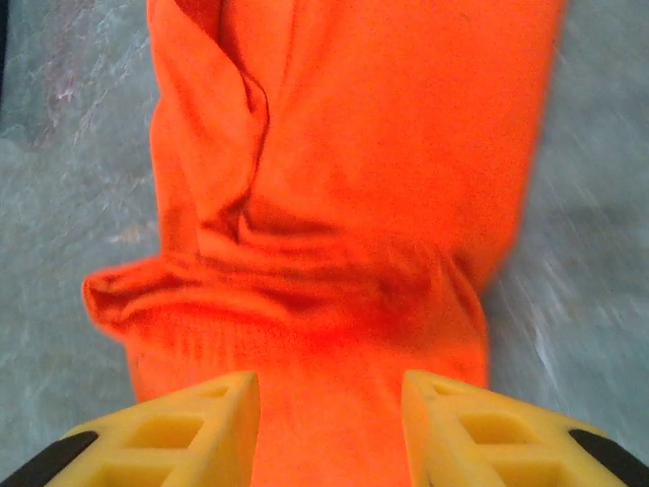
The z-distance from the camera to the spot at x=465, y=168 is 12.9 cm.
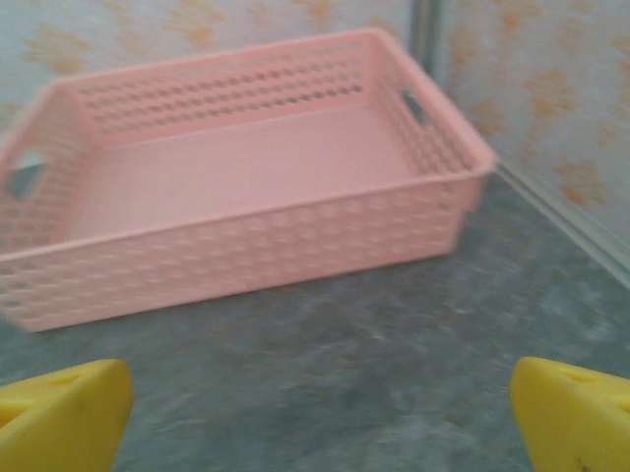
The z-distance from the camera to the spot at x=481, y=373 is 22.1 cm.
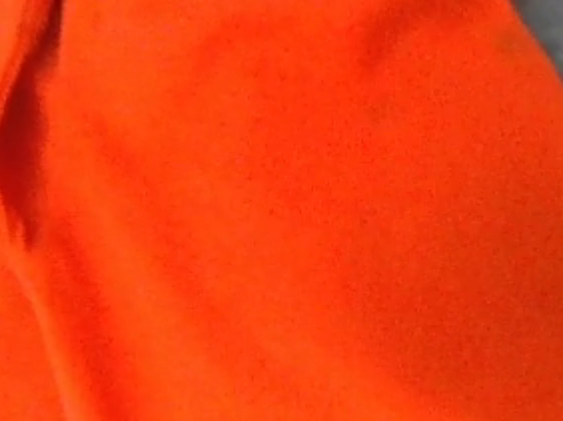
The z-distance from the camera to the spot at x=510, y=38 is 15.1 cm.
